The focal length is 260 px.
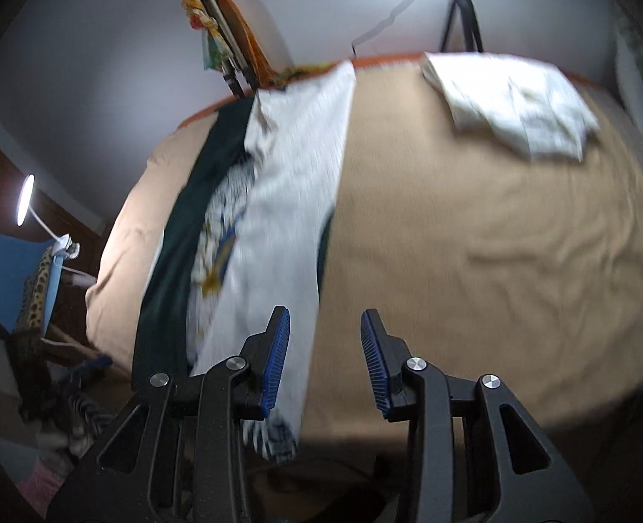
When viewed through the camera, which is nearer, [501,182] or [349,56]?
[501,182]

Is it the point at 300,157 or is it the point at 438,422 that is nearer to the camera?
the point at 438,422

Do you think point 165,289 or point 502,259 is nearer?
point 502,259

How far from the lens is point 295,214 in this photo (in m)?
0.272

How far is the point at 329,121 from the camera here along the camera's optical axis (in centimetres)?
32.2

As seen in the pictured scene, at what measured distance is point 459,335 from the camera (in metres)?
0.171

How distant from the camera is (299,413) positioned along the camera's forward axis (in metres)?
0.189

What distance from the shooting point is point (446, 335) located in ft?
0.574

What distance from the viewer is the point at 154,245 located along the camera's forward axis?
0.359 meters

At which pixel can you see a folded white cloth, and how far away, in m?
(512, 107), 0.198 m

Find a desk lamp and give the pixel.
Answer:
(24, 199)

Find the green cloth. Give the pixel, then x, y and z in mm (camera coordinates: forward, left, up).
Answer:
(174, 253), at (322, 206, 9)

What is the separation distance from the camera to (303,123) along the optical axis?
34.0 centimetres

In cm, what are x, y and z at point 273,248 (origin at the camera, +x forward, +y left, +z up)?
(26.4, 4.9, 1.3)

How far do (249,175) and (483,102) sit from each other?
31.8 centimetres

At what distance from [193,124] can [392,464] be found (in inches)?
27.89

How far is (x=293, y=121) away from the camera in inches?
13.84

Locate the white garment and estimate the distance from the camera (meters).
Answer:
[279, 220], 0.277 meters

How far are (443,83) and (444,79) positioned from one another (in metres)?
0.012

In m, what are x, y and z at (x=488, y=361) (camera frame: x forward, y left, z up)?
(0.155, -0.126, -0.077)

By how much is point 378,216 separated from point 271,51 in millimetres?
468
